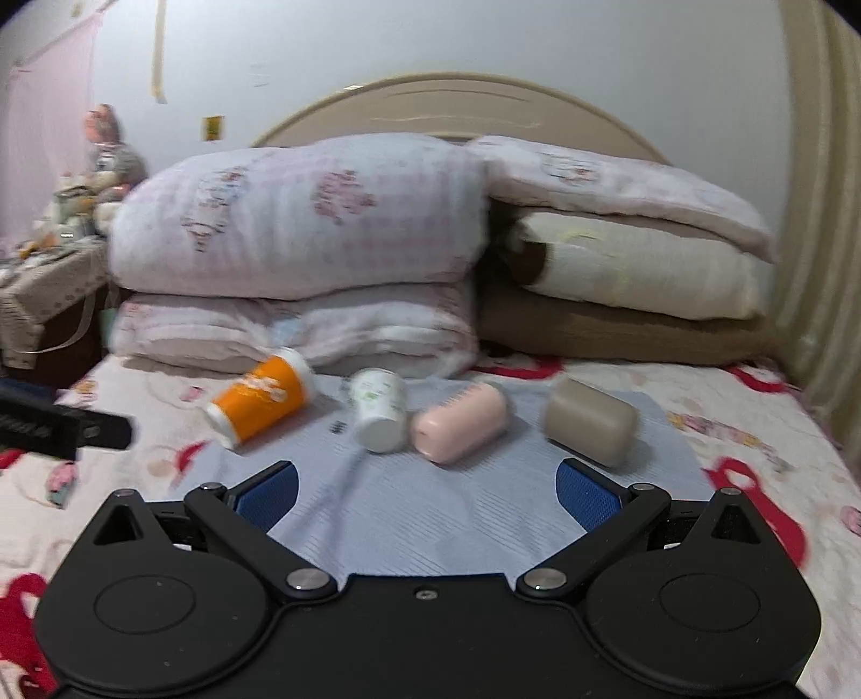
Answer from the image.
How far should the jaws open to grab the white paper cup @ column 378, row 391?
I'd put it at 0.057 meters.
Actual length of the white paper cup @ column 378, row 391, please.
I'd say 0.097 meters.
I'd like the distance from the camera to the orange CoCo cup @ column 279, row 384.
It's about 0.451 meters away.
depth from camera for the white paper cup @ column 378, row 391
0.437 meters from the camera.
